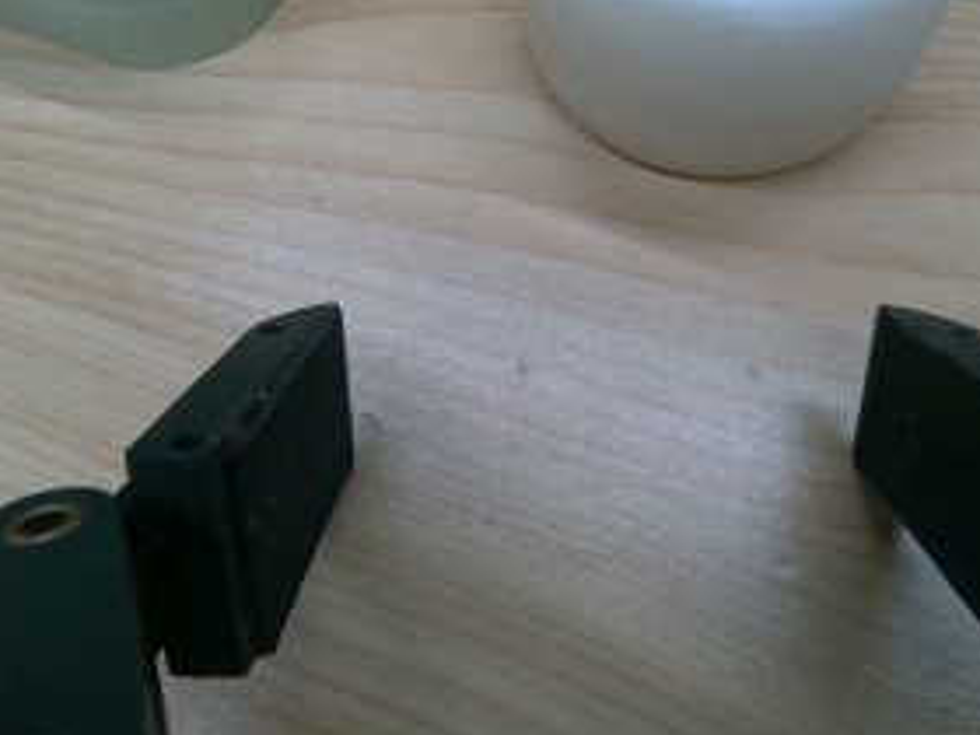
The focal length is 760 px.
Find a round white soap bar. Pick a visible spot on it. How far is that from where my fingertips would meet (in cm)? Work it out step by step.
Where the fingertips would meet: at (601, 373), depth ~ 11.2 cm
Round white soap bar: at (729, 26), depth ~ 9.9 cm
Forward = object depth - fingertip depth = 9.9 - 11.2 = -1.3 cm
Right of the fingertips ~ 1.6 cm
Down from the fingertips ~ -4.6 cm
Straight-line distance = sqrt(forward**2 + right**2 + down**2) = sqrt((-1.3)**2 + 1.6**2 + (-4.6)**2) = 5.0 cm
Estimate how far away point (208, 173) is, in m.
0.129
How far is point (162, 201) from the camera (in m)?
0.126
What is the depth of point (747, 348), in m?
0.114
